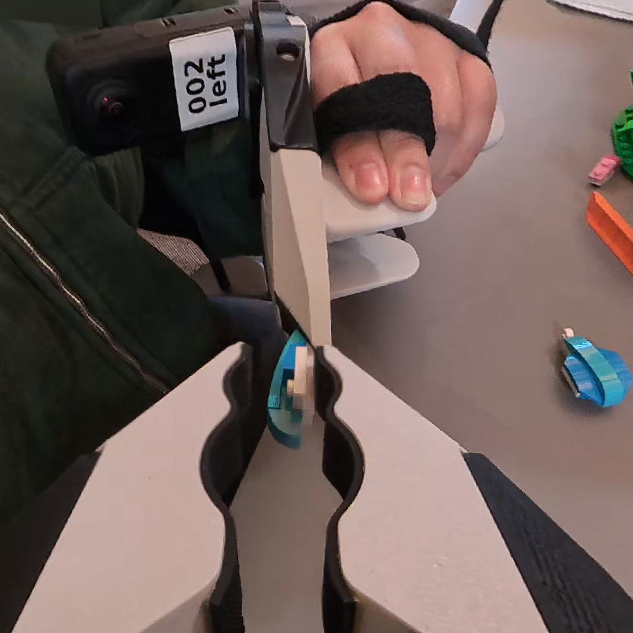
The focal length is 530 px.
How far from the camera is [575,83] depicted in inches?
17.20

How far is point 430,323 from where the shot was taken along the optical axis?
0.985 feet

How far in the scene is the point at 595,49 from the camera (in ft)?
1.522

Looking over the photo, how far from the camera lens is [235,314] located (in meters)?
0.459

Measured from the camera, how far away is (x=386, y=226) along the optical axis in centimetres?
18.5

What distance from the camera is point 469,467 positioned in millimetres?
91
